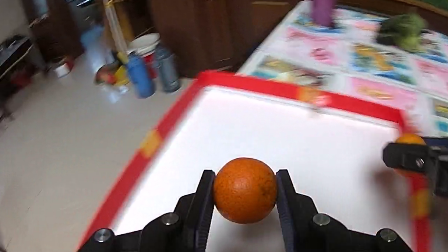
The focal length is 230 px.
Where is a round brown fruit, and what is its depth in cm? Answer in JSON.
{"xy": [245, 185], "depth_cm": 10.1}
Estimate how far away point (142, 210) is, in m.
0.17
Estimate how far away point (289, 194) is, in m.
0.09
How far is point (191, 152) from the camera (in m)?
0.22
